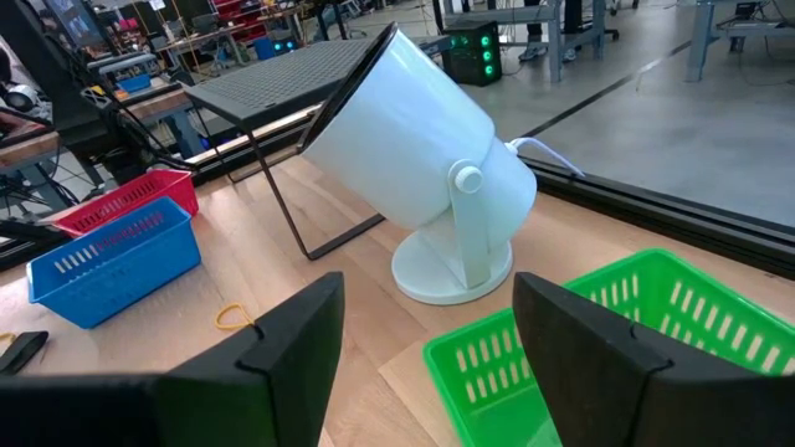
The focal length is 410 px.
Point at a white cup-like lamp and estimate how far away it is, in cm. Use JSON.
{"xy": [399, 138], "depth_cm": 23.5}
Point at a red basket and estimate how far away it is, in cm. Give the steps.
Location: (108, 204)
Edge pixels: (74, 211), (192, 189)
Span in pixels = sqrt((192 - 74)^2 + (211 - 189)^2) = 120 px
Actual span ≈ 16.0 cm
Depth = focal length * actual span / span in pixels = 410 * 16.0 / 120 = 54.7 cm
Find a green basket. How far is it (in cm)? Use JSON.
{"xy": [650, 287], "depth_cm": 23.6}
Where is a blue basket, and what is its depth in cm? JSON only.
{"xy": [101, 272], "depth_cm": 38.3}
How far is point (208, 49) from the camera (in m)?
3.785
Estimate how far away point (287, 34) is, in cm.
404.7
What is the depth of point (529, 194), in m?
0.280
